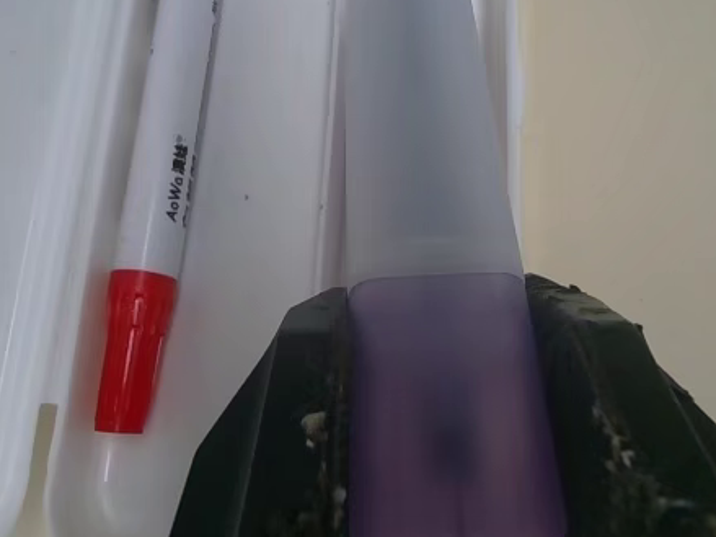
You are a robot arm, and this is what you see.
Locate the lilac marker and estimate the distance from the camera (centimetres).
(x=431, y=392), 8.1 centimeters
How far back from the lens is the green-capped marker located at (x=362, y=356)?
green-capped marker not found
